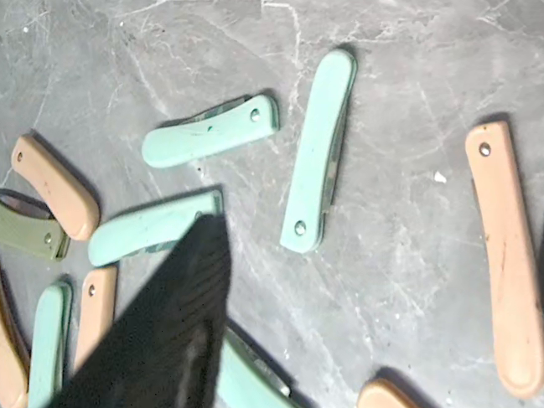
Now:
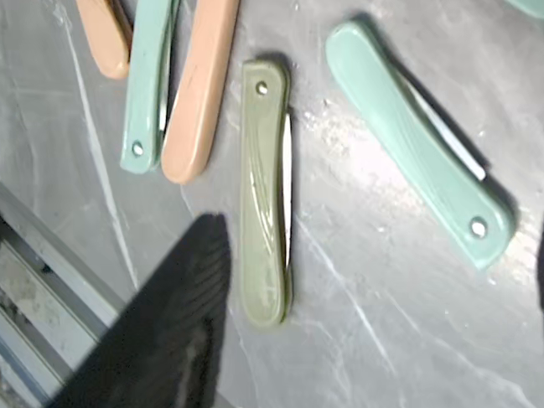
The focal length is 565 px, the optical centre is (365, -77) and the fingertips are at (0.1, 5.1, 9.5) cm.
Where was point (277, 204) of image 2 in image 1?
out of view
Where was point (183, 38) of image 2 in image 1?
[72, 352]
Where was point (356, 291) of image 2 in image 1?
out of view
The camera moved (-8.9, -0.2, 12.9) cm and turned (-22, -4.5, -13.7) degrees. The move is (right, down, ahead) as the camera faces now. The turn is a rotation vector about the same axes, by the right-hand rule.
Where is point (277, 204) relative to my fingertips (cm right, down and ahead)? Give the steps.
In image 1: out of view, so can't triangulate
Depth by eye ≈ 23.5 cm
Right of the camera ≈ -3.7 cm
Down from the camera ≈ 11.0 cm
Offset = (right, down, depth) - fingertips = (-3.7, 11.0, 23.5) - (0.1, 5.1, 9.5) = (-3.8, 5.9, 14.0) cm
Would the fingertips close on that exact spot? no
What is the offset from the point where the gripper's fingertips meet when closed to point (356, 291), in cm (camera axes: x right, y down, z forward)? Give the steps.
In image 1: out of view, so can't triangulate
Depth by eye ≈ 22.1 cm
Right of the camera ≈ -0.4 cm
Down from the camera ≈ 13.5 cm
Offset = (right, down, depth) - fingertips = (-0.4, 13.5, 22.1) - (0.1, 5.1, 9.5) = (-0.5, 8.4, 12.6) cm
Would the fingertips close on that exact spot? no
